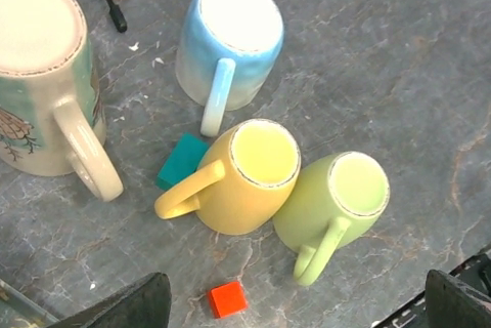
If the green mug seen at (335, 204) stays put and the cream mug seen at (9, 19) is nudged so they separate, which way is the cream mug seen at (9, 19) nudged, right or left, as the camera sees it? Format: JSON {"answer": "left"}
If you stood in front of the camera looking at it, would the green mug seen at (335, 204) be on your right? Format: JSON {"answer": "no"}
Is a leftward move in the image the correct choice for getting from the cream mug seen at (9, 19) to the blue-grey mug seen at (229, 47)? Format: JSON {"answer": "no"}
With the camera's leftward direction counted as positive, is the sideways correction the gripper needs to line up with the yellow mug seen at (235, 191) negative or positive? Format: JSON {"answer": "positive"}
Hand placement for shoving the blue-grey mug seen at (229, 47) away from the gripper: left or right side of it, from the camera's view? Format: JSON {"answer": "right"}
